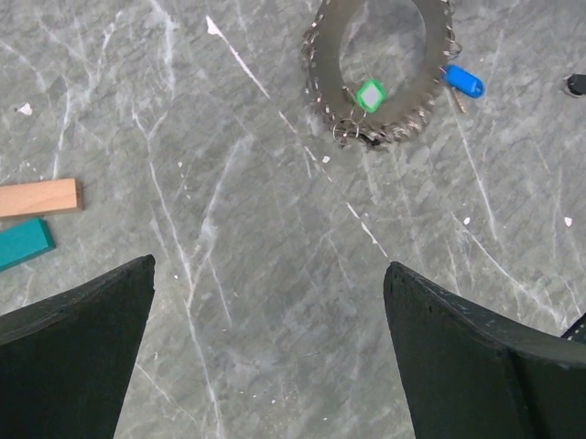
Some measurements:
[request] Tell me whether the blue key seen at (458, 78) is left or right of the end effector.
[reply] right
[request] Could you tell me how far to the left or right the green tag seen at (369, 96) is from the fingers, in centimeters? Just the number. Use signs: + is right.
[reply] 8.3
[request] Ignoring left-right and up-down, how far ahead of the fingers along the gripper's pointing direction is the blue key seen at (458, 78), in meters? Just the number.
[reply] 0.274
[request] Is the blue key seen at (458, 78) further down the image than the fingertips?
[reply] no
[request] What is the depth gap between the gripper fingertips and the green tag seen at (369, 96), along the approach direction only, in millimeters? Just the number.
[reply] 242
